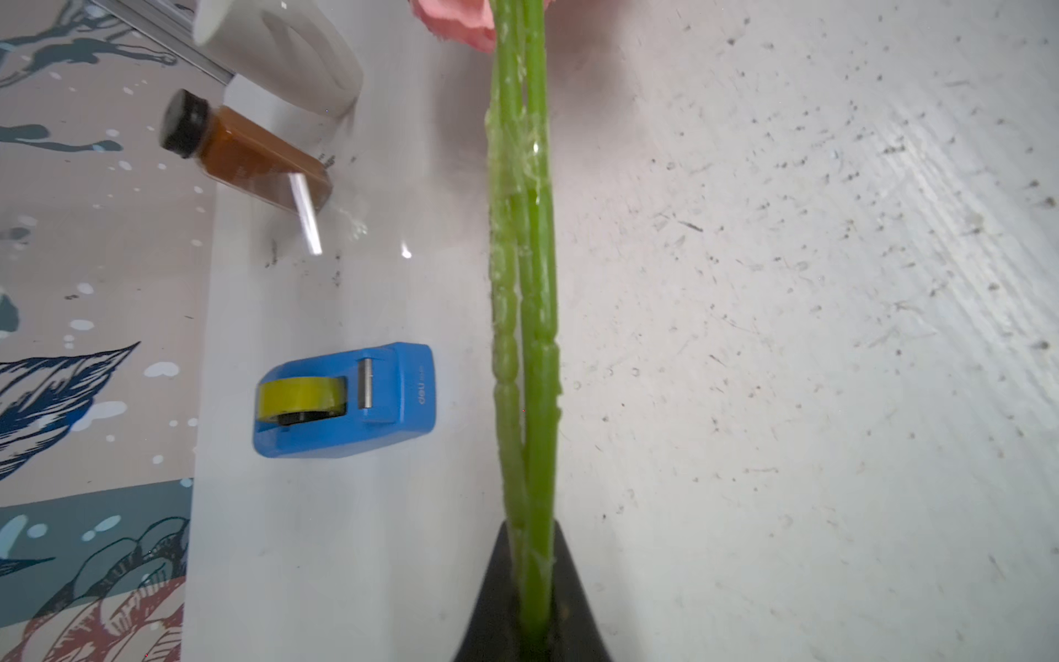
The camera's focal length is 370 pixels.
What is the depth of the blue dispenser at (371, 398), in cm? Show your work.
True size ≈ 10.4 cm
Edges: (255, 419), (434, 388)
Apparent size = √((434 - 255)² + (419 - 388)²) = 182 px
Depth = focal length · true size / apparent size = 370 · 10.4 / 182 = 21.1 cm
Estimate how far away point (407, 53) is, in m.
0.318
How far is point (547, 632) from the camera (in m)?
0.065
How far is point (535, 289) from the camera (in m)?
0.069
